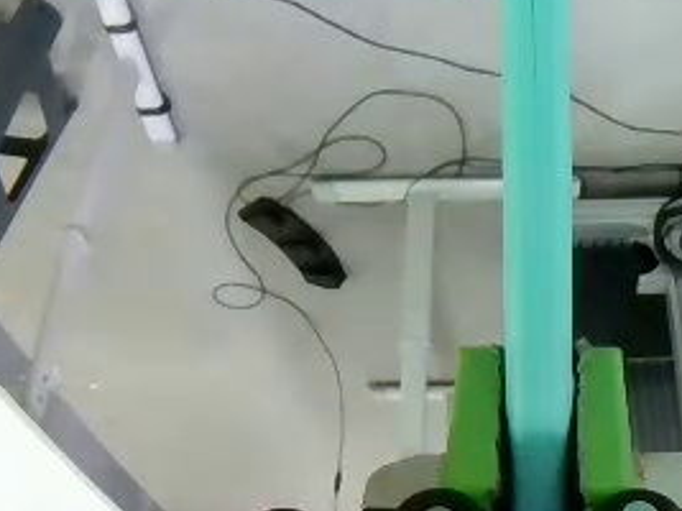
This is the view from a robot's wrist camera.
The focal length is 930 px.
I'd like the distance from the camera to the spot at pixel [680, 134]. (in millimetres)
Somewhere near 1790 millimetres.
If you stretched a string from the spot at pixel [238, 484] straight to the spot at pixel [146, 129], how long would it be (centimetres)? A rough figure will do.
About 214 centimetres, straight-line.
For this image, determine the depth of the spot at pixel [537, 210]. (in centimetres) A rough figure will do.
Depth: 12 centimetres.
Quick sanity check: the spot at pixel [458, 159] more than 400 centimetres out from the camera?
no
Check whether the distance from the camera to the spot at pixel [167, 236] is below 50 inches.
no
